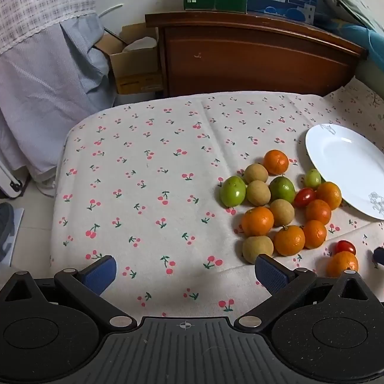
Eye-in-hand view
In this picture, how far from the camera is the red tomato @ (346, 247) (cm)?
18.9 cm or so.

The cloth-covered table @ (141, 183) and pixel (290, 73): which of them is farther from the lens?
I'd go with pixel (290, 73).

Find which of the draped grey cloth @ (38, 89) and pixel (144, 256) lies farther from the camera.
Farther: the draped grey cloth @ (38, 89)

pixel (116, 199) vs the dark wooden headboard @ (244, 56), which is further away
The dark wooden headboard @ (244, 56), by depth.

What's the camera's distance to the white plate @ (354, 168) (cm)?
Depth: 28.4 cm.

Determine whether pixel (27, 71) or pixel (262, 186) is closer to the camera.
It's pixel (262, 186).

